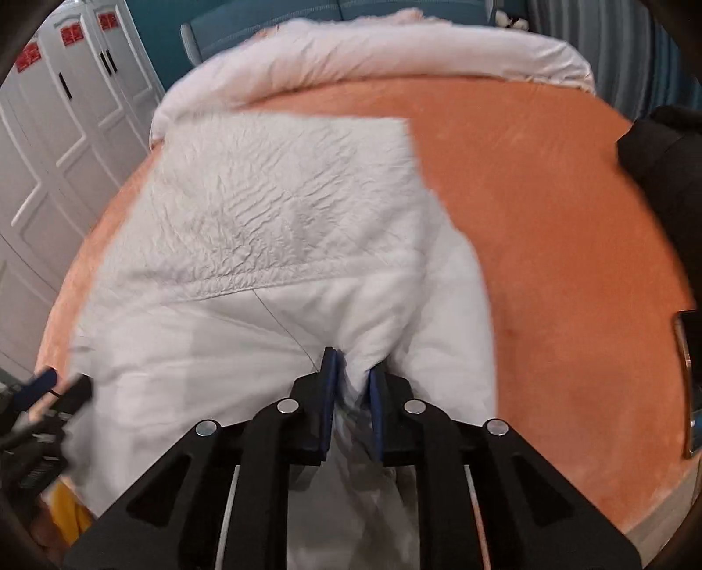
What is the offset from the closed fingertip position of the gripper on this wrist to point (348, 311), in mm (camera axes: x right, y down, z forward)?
(-2, -23, 4)

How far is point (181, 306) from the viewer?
0.144m

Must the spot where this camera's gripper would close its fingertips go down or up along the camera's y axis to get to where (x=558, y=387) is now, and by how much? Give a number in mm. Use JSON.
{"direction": "down", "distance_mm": 38}

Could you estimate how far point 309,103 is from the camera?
0.555 metres

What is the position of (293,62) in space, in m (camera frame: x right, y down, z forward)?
(-0.175, -0.690, 0.612)

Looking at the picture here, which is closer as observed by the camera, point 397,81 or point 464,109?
point 464,109

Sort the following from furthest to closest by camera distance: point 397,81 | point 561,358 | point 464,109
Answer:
point 397,81 > point 464,109 > point 561,358

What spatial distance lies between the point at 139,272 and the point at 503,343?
0.271m

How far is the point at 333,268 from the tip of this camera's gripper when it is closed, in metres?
0.048

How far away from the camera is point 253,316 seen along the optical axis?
0.458 feet

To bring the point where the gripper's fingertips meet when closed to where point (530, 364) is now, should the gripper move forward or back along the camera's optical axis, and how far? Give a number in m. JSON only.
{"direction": "forward", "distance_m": 0.029}

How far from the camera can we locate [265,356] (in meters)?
0.134

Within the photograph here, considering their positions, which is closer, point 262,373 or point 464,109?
point 262,373

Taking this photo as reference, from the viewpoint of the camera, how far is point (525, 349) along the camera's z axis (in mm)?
165

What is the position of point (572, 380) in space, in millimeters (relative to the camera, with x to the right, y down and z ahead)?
(166, 71, 140)

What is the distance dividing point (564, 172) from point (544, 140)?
0.347 feet

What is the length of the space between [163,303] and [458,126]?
466 mm

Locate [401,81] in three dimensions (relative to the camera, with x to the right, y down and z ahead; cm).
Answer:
(13.9, -55.3, 57.1)

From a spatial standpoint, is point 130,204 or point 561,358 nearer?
point 561,358

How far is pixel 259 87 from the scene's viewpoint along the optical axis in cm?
68.1

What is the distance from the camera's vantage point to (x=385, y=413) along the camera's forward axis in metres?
0.078

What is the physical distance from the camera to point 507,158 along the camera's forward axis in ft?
0.979

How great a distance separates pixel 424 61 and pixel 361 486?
3.000 feet

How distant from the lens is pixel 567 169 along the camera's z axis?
27.1cm

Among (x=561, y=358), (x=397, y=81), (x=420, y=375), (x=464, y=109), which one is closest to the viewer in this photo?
(x=420, y=375)

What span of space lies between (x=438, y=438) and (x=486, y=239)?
0.694 ft

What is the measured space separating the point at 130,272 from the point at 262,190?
11.9cm
